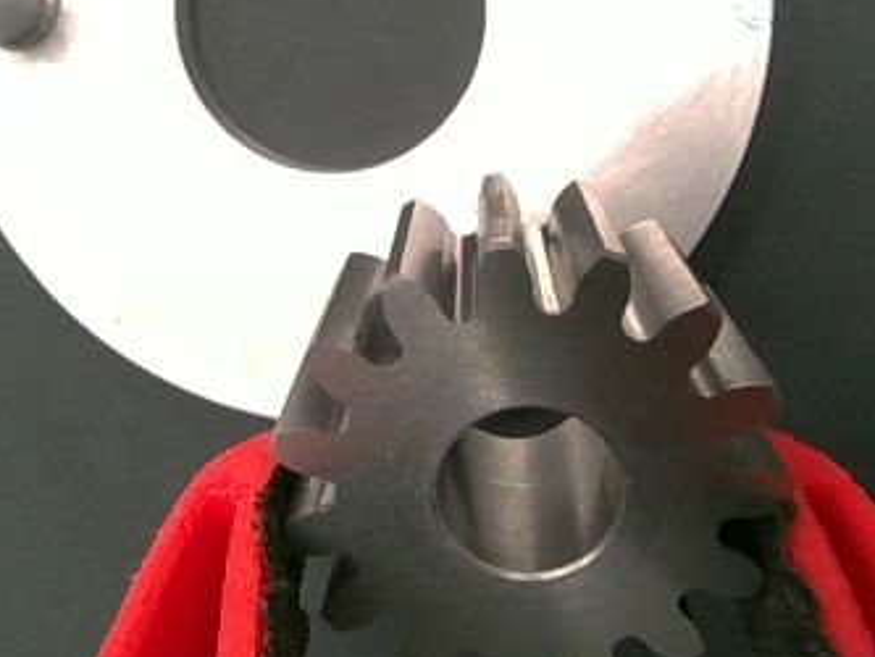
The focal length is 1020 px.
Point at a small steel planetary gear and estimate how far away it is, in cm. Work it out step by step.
Position in the image: (495, 526)
Edges: (314, 349), (720, 523)
Span in pixels = √((720 - 314)² + (523 - 349)²) = 442 px
True span ≈ 3.4 cm
Depth = focal length × true span / span in pixels = 1020 × 3.4 / 442 = 7.8 cm
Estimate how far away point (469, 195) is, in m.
0.163
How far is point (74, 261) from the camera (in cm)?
17.4
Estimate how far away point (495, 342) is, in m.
0.076
